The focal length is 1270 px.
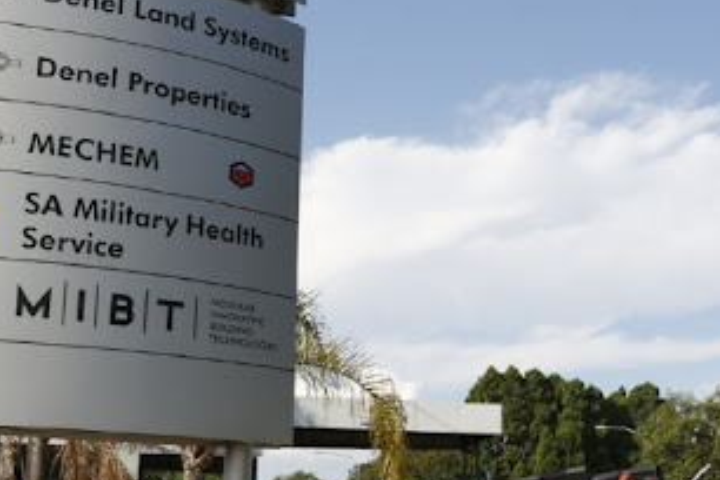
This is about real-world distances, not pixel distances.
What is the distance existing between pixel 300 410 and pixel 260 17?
101 feet

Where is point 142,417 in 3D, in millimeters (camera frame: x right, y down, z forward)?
(-1553, 1284, 9250)

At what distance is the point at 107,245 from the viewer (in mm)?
9368

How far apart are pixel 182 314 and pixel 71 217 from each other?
1.04m

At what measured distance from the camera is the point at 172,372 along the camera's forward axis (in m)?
9.44

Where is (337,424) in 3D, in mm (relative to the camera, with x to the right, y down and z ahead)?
(-679, 5798, 39686)

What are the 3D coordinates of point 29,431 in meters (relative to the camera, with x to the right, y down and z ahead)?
(-2.29, 1.34, 9.04)

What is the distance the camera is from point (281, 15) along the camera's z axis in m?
10.9

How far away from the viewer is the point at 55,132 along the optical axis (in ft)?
30.7

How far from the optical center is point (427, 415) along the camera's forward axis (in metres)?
41.4

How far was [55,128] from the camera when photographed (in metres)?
9.37

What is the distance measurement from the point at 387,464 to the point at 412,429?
82.0 ft

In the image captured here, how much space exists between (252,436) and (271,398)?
364mm

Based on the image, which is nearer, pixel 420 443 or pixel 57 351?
pixel 57 351

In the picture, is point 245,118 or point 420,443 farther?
point 420,443

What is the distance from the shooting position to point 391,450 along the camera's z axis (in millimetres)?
16380

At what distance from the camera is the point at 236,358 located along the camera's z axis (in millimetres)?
9736

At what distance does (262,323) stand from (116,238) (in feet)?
4.29

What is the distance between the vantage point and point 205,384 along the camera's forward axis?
31.3 ft

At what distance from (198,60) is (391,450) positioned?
307 inches
